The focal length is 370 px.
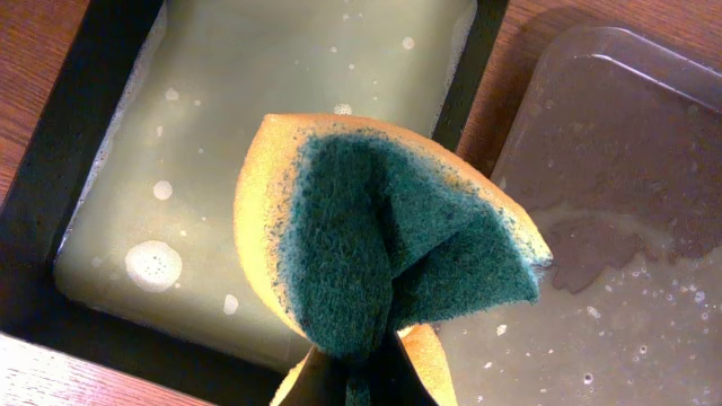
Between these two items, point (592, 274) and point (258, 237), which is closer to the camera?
point (258, 237)

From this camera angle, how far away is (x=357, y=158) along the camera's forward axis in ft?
0.253

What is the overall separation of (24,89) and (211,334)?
175mm

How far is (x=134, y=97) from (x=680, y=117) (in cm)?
33.4

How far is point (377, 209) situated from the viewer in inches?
3.18

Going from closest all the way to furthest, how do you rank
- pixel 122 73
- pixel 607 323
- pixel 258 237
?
pixel 258 237 < pixel 122 73 < pixel 607 323

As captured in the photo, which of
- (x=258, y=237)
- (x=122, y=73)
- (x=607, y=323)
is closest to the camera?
(x=258, y=237)

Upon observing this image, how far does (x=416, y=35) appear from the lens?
0.220m

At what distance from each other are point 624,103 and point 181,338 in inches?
11.93

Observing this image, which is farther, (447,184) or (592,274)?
(592,274)

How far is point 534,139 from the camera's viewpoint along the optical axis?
0.225 m

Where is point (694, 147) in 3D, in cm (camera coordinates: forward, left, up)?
(23.2, -21.3, 3.6)

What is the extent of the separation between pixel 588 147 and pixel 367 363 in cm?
22.2

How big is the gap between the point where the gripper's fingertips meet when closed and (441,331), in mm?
137

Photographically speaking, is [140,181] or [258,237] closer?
[258,237]

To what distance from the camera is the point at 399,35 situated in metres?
0.220

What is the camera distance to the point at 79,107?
18.0 cm

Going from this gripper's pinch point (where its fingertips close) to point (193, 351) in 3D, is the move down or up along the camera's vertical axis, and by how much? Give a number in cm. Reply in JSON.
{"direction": "down", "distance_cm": 4.7}

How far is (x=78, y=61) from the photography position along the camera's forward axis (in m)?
0.171

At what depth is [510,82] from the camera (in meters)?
0.228

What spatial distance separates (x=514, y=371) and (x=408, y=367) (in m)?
0.188

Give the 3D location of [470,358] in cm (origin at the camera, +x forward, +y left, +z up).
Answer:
(21.7, -6.5, -9.2)

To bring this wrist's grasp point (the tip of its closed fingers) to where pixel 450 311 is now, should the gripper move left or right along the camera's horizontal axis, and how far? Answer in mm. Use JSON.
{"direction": "right", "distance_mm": 21}

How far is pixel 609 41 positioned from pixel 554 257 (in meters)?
0.138

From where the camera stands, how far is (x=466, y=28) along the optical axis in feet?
0.728

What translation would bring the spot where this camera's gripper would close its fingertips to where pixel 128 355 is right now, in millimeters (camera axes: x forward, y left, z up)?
(82, 113, -40)

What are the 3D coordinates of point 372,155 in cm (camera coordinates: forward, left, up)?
(7.8, -0.2, 1.0)
